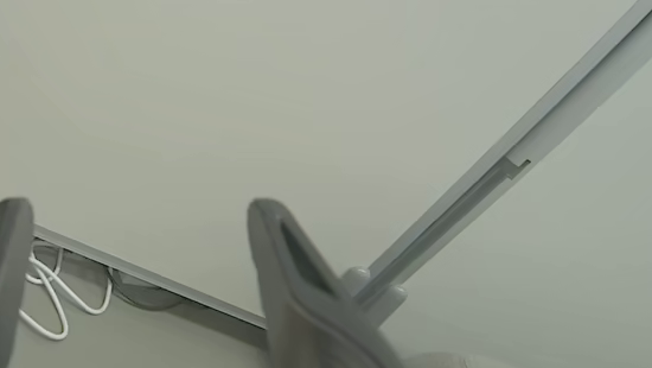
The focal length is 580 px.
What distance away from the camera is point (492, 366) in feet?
2.343

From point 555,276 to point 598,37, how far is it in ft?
1.342

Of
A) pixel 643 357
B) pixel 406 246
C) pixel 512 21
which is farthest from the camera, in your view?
pixel 643 357

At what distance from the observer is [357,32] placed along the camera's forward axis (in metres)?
0.728

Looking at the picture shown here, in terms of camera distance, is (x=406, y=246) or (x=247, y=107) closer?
(x=247, y=107)

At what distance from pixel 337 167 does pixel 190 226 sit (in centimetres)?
22.1

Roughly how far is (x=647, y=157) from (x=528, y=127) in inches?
7.79

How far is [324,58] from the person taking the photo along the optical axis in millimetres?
735

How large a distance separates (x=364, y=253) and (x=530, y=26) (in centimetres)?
38.1

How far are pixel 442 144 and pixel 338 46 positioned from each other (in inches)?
8.54

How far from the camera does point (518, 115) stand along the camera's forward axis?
34.00 inches

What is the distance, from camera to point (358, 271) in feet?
3.116

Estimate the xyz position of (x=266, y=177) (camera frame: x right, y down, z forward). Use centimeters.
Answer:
(-8.1, -0.9, 81.2)

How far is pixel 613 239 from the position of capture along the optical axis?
104.3 cm

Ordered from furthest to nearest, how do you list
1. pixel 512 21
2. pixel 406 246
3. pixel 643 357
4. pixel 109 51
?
pixel 643 357
pixel 406 246
pixel 512 21
pixel 109 51

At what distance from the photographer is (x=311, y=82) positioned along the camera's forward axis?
747 millimetres

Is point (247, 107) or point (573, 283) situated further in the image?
point (573, 283)

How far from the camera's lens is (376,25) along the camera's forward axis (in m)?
0.730

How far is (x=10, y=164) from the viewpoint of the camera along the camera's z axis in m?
0.691

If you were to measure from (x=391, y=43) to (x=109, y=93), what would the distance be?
0.348 metres

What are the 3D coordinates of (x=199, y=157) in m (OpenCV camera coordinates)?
(-0.165, -0.036, 0.765)

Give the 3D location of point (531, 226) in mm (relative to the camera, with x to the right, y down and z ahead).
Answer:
(298, 63, 987)

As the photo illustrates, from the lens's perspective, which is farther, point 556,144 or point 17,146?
point 556,144
